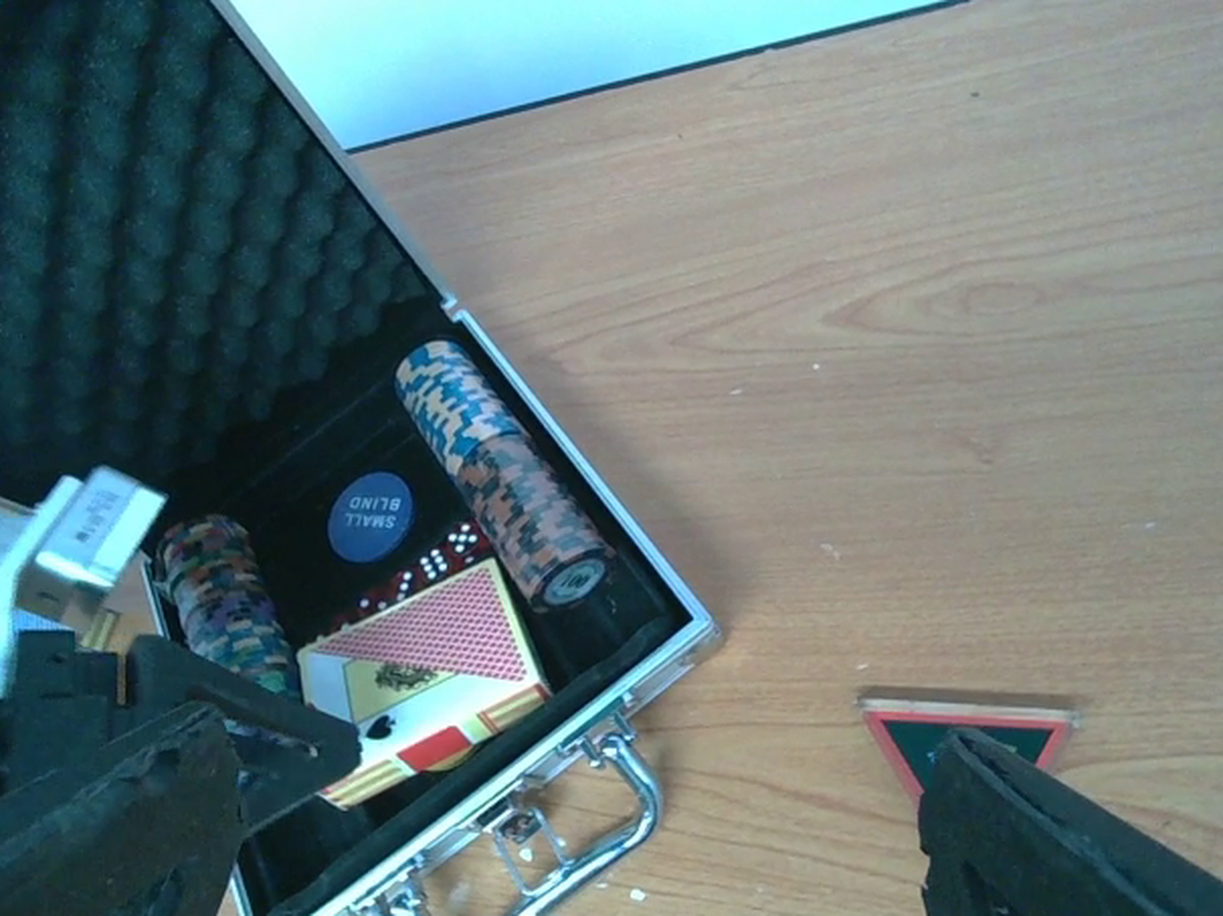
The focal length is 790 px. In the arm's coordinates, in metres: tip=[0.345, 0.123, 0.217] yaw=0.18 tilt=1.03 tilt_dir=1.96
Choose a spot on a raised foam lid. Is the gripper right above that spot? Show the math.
Raised foam lid: pixel (134, 243)
Spot straight below the gripper: (795, 861)
Offset right in the picture ~ -0.199 m
Offset up in the picture ~ 0.204 m
Picture right, in the arm's axes = (cos(yaw), sin(yaw)) = (cos(0.18), sin(0.18)) = (0.984, 0.179)
Picture up, in the arm's axes = (-sin(yaw), cos(yaw)) = (-0.179, 0.984)
Move = offset right * picture right + offset up * picture up = -0.199 * (0.984, 0.179) + 0.204 * (-0.179, 0.984) = (-0.232, 0.165) m
Goal = tip + move = (0.345, 0.123) + (-0.232, 0.165) = (0.113, 0.288) m
Length of the move = sqrt((-0.232)**2 + 0.165**2) = 0.285 m
Lined up (within 0.02 m)? 0.285 >= 0.02, so no
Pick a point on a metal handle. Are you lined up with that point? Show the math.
Metal handle: pixel (575, 872)
Spot straight below the gripper: (795, 861)
Offset right in the picture ~ -0.076 m
Offset up in the picture ~ -0.002 m
Picture right, in the arm's axes = (cos(yaw), sin(yaw)) = (cos(0.18), sin(0.18)) = (0.984, 0.179)
Picture up, in the arm's axes = (-sin(yaw), cos(yaw)) = (-0.179, 0.984)
Move = offset right * picture right + offset up * picture up = -0.076 * (0.984, 0.179) + (-0.002) * (-0.179, 0.984) = (-0.074, -0.016) m
Goal = tip + move = (0.345, 0.123) + (-0.074, -0.016) = (0.271, 0.107) m
Length of the move = sqrt((-0.074)**2 + (-0.016)**2) = 0.076 m
Lined up (within 0.02 m)? 0.076 >= 0.02, so no
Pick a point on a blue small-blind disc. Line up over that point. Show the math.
Blue small-blind disc: pixel (370, 516)
Spot straight below the gripper: (795, 861)
Offset right in the picture ~ -0.179 m
Offset up in the picture ~ 0.154 m
Picture right, in the arm's axes = (cos(yaw), sin(yaw)) = (cos(0.18), sin(0.18)) = (0.984, 0.179)
Picture up, in the arm's axes = (-sin(yaw), cos(yaw)) = (-0.179, 0.984)
Move = offset right * picture right + offset up * picture up = -0.179 * (0.984, 0.179) + 0.154 * (-0.179, 0.984) = (-0.204, 0.119) m
Goal = tip + move = (0.345, 0.123) + (-0.204, 0.119) = (0.141, 0.242) m
Length of the move = sqrt((-0.204)**2 + 0.119**2) = 0.236 m
Lined up already (within 0.02 m)? 0.236 >= 0.02, so no
